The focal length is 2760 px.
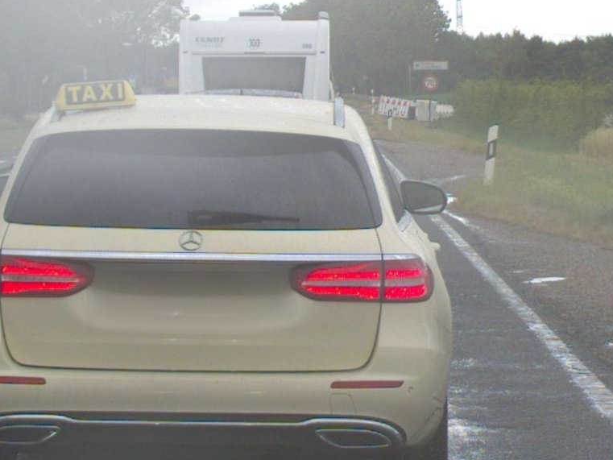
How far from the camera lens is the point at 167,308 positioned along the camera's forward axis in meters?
9.01

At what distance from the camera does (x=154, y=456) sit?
8963mm

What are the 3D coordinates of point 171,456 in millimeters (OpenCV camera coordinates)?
(-430, 716, 8835)

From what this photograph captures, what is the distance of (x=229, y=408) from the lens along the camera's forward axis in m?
8.93

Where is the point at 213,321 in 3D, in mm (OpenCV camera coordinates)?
(-307, 297, 9051)

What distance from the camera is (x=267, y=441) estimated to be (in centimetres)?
895

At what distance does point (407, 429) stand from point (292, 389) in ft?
1.30

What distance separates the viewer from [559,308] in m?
18.8

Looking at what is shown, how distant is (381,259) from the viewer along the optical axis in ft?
29.7

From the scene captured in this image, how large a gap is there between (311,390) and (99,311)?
73 centimetres

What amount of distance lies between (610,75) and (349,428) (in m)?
65.6

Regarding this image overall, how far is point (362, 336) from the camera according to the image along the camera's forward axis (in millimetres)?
9023

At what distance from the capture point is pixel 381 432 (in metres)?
8.97

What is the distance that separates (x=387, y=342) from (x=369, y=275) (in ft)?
0.78

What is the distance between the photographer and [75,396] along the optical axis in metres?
8.93

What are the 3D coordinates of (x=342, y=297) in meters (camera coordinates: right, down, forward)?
(0.12, 0.22, 9.00)

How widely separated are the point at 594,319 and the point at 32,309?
1048 centimetres

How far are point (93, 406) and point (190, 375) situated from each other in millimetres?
329
